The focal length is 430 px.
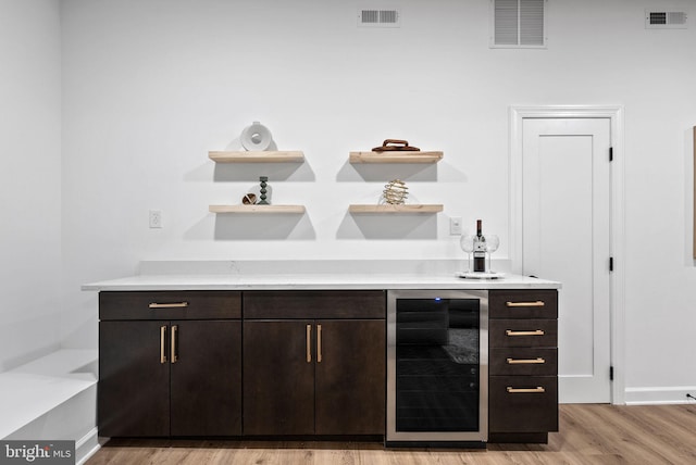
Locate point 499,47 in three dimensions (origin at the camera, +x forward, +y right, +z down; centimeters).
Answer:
(296, 105, -129)

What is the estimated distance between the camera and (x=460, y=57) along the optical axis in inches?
116

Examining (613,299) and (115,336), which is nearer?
(115,336)

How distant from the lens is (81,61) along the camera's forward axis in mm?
2922

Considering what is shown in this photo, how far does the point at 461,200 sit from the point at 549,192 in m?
0.61

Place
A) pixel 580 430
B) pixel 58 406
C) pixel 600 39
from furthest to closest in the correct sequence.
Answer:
pixel 600 39 > pixel 580 430 > pixel 58 406

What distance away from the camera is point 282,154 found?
277cm

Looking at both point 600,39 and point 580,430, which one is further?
point 600,39

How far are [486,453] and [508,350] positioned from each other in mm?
557

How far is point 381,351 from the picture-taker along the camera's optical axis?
2.29 metres

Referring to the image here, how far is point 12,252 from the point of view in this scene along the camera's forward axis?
2.51m

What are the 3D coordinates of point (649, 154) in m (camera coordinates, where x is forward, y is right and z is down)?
(2.96, 2.10, -0.54)

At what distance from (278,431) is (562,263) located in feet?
7.04

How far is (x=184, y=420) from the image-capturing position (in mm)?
2283

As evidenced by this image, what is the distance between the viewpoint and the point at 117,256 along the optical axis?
2.91 metres

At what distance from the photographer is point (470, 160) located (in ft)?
9.69

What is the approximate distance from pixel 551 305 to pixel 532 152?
1161 millimetres

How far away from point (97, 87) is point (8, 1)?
619 mm

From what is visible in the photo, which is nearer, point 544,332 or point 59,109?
point 544,332

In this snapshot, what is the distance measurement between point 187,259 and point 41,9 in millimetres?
1856

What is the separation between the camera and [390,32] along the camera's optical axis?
116 inches

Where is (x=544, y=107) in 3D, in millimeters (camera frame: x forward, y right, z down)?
(2936, 1353, -866)

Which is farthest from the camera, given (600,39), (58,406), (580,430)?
(600,39)
